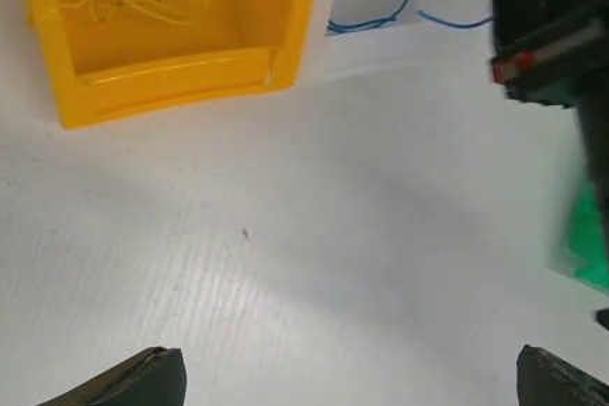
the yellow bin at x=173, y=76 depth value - 28.7 centimetres
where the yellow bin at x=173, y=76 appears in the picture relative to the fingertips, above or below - above
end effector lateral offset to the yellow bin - 8.6 centimetres to the left
